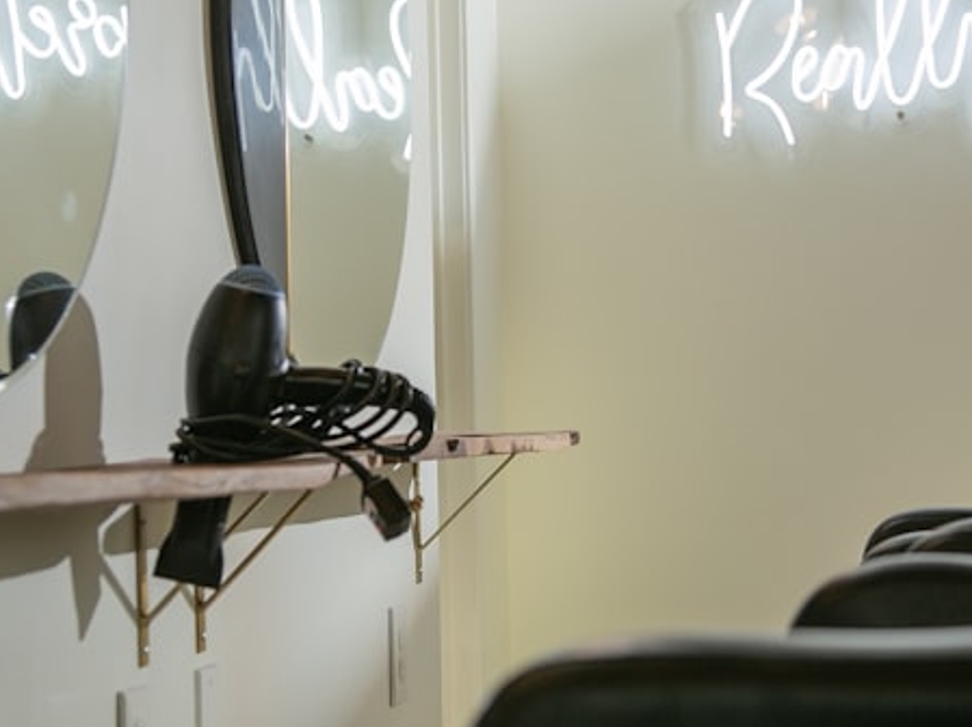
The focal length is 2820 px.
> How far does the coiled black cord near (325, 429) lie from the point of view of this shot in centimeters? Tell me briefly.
Close to 223 centimeters.
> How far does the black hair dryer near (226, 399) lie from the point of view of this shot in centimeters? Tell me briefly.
Close to 221 centimeters.
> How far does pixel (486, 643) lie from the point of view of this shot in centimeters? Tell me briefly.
Close to 378 centimeters.
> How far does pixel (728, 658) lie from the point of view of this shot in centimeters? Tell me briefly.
Close to 145 centimeters.
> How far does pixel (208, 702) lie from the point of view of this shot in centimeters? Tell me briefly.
Close to 240 centimeters.
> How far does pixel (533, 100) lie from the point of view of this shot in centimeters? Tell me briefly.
Close to 388 centimeters.
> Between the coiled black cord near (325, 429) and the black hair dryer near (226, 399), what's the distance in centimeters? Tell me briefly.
It's about 8 centimeters.
